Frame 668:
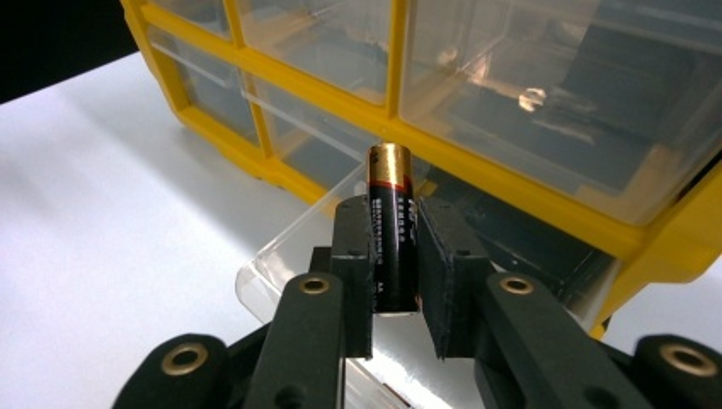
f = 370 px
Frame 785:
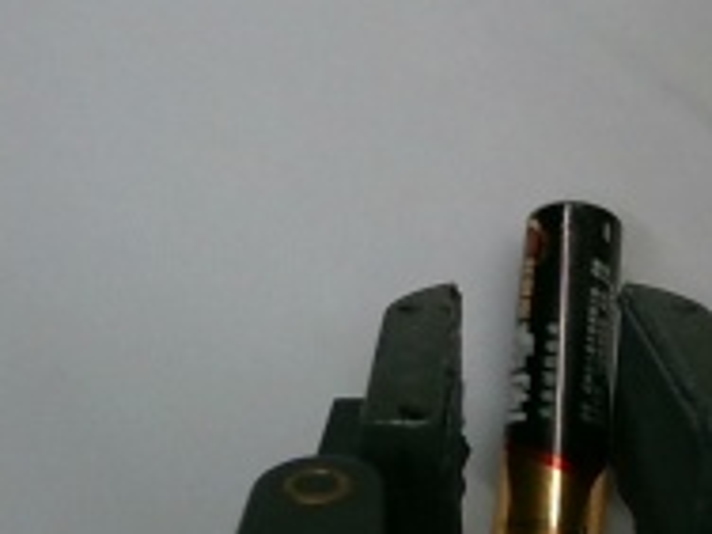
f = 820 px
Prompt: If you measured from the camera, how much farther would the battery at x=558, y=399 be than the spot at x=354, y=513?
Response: ~36mm

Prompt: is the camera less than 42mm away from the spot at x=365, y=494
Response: nope

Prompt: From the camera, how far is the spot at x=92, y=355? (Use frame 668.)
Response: ~229mm

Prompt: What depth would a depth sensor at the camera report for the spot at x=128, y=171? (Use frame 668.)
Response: ~336mm

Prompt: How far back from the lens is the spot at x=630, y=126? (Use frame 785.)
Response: ~131mm

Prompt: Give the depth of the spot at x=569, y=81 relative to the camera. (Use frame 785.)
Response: ~137mm

